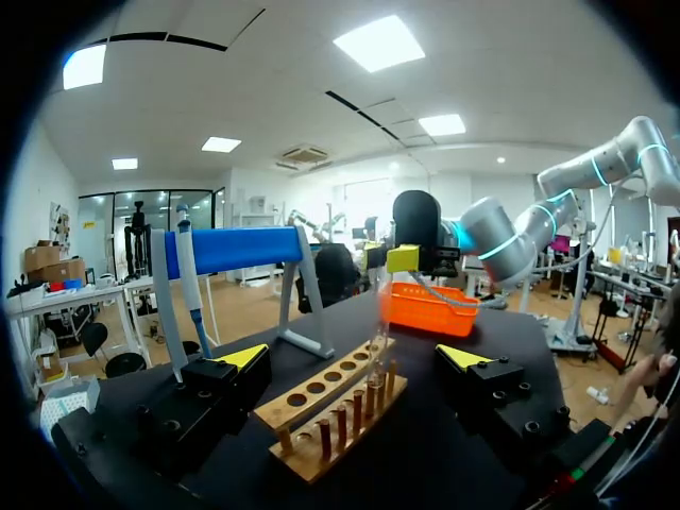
Distance from camera to the point at (364, 138) minus distance to the point at (357, 330): what is it? In meters, please. Use a full sentence. Behind the point at (357, 330), at a greater camera distance, sits the point at (364, 138), by 2.79 m.
More than 1.2 m between the camera and the point at (239, 311)? (Y/N) Y
Which of these two is further from the camera: the point at (490, 134), the point at (250, 85)? Use a full sentence. In this photo, of the point at (490, 134) and the point at (250, 85), the more distant one is the point at (490, 134).
